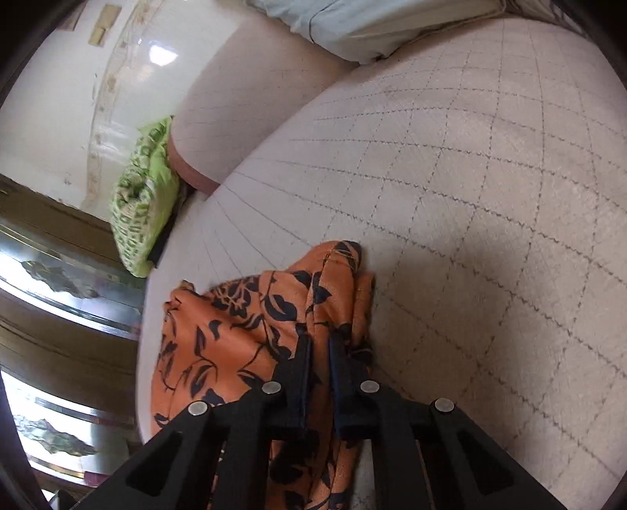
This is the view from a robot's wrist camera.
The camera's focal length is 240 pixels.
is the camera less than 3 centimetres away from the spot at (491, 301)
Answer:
no
